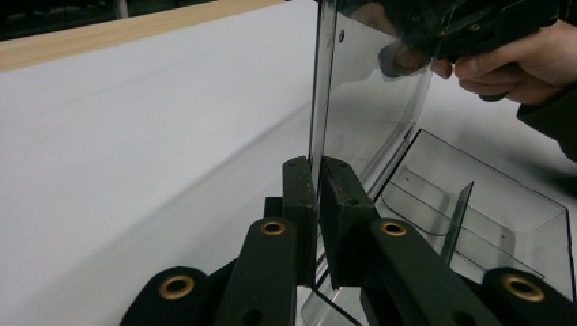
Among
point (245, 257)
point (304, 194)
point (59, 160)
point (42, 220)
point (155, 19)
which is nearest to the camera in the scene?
point (245, 257)

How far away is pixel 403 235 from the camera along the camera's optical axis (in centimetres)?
6.9

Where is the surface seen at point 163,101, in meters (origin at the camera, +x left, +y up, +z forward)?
(0.120, 0.060, 0.283)

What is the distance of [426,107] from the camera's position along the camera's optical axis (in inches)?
14.67

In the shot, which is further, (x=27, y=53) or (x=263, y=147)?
(x=27, y=53)

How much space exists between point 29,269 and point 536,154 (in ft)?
1.593

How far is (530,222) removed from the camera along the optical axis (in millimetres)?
240

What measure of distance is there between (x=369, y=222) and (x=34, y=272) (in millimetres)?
188

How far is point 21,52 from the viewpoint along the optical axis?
1.076ft

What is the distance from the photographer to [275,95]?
327 mm

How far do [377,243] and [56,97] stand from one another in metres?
0.305

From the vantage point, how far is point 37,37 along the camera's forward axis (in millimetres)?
352

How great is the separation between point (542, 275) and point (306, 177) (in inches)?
8.21

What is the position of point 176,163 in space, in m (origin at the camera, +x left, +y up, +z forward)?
(0.089, 0.000, 0.234)

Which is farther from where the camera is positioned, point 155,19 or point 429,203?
point 155,19

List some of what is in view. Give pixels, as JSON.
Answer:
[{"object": "lid", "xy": [317, 107]}]

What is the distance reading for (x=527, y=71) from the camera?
0.820ft

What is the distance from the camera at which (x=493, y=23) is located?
0.206 metres
